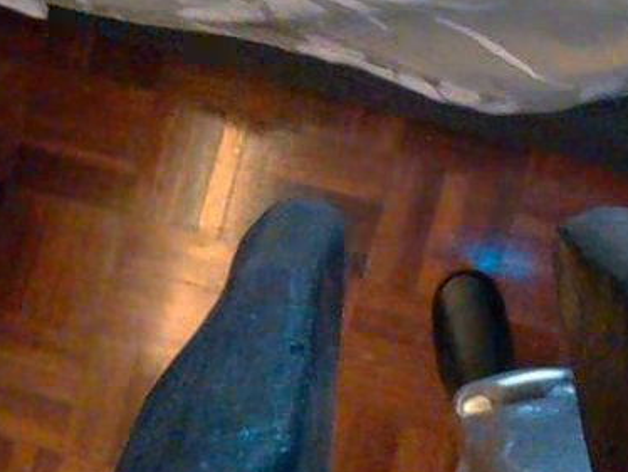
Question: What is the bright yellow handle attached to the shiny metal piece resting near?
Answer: The handle is black, not yellow.

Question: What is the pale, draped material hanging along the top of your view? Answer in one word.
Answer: Fabric

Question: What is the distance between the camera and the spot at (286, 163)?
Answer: 69.2 cm

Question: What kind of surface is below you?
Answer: A brown wooden parquet floor

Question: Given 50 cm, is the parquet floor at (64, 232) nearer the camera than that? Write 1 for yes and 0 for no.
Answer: 0

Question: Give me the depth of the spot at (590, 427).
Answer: 8.9 cm

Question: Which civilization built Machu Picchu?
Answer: The Inca

